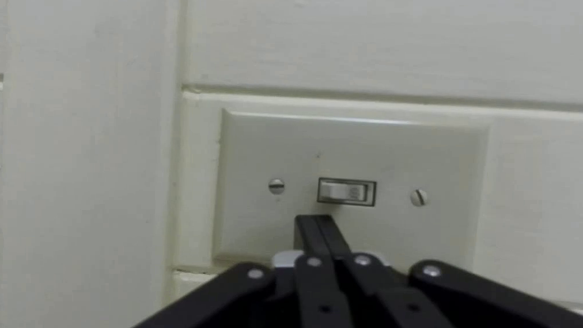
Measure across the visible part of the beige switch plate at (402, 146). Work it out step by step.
Actual size ≈ 12.7 cm
Edges: (180, 180), (480, 192)
Apparent size = √((480 - 180)² + (192 - 180)²) = 300 px
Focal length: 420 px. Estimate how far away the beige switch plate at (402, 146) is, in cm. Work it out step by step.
Distance = focal length · actual size / apparent size = 420 · 12.7 / 300 = 17.8 cm
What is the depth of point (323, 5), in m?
0.178
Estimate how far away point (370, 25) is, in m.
0.177
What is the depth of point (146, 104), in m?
0.175
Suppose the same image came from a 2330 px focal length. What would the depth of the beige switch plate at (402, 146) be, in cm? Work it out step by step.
Distance = focal length · actual size / apparent size = 2330 · 12.7 / 300 = 98.6 cm
